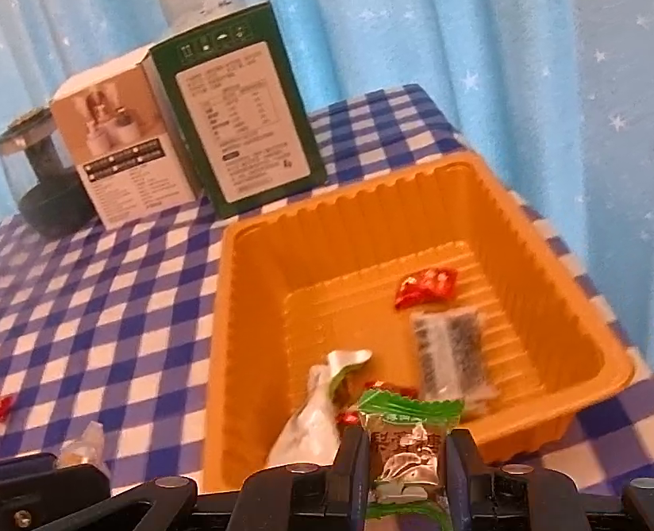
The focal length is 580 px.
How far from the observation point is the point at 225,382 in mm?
333

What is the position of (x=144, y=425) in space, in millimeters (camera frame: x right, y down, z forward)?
(-139, 116, 420)

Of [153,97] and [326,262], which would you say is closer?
[326,262]

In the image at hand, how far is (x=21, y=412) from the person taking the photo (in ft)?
1.573

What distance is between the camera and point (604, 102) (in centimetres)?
80.8

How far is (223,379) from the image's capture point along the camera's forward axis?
1.099ft

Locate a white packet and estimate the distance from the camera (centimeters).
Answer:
(313,418), 33.5 centimeters

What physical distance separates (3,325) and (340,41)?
585mm

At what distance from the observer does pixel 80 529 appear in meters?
0.075

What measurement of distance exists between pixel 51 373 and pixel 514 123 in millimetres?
750

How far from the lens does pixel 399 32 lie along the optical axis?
0.803 m

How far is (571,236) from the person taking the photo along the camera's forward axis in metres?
0.977

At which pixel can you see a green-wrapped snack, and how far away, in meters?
[411,454], 0.132 meters

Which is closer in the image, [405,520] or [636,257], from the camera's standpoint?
[405,520]

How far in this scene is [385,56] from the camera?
2.703 feet

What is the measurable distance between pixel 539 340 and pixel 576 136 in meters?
0.642

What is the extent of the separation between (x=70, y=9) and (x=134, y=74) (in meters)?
0.388

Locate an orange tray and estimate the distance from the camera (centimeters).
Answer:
[575,307], 29.3 centimeters

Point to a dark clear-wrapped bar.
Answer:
(452, 351)

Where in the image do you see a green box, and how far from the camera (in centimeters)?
(241,113), 57.9 centimeters

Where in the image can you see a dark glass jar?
(39,184)

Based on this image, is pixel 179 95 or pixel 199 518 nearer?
pixel 199 518

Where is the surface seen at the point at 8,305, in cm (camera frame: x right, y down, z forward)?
(-39.0, 4.2, 65.0)
